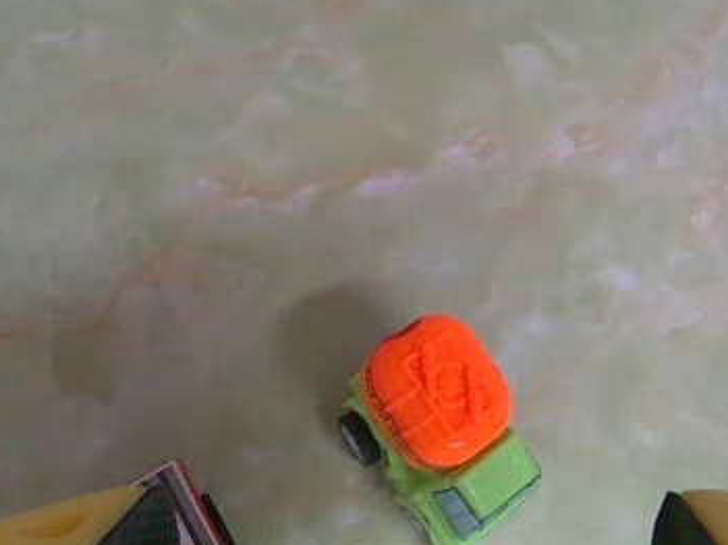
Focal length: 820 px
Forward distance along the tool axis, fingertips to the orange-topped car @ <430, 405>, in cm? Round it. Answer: Approximately 5 cm
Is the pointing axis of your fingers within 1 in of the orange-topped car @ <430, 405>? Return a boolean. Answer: False
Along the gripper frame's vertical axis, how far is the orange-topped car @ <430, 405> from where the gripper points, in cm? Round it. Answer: 4 cm down
